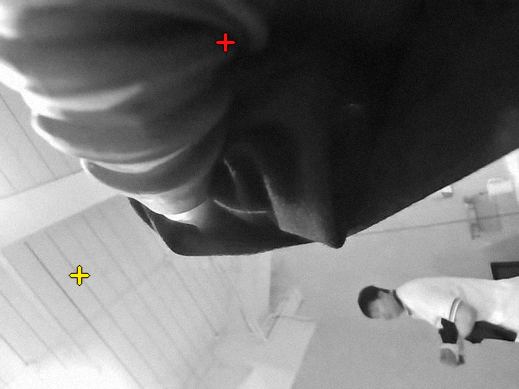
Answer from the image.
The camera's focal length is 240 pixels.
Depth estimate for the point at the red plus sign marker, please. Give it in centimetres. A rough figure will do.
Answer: 7 centimeters
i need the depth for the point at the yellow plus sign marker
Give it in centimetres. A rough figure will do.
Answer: 218 centimeters
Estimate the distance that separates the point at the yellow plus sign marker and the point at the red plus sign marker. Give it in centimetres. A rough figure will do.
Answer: 270 centimeters
